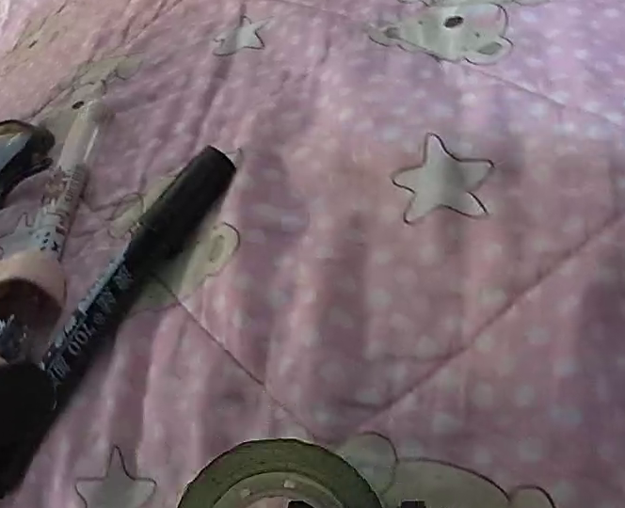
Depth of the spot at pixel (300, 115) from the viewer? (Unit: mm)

About 194 mm.

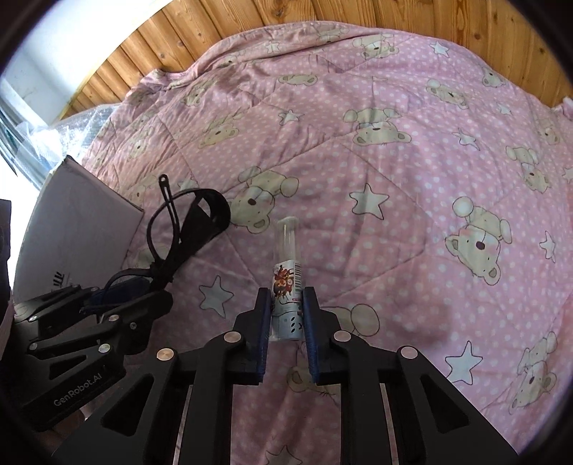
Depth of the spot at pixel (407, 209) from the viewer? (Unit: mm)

About 133 mm.

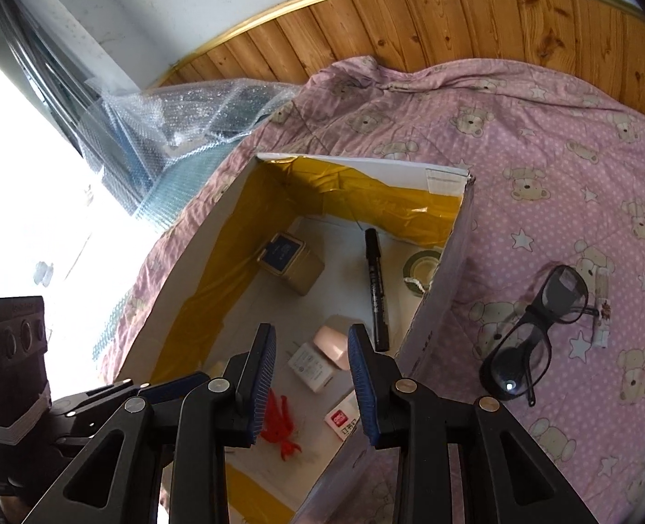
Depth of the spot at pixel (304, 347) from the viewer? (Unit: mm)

About 263 mm.

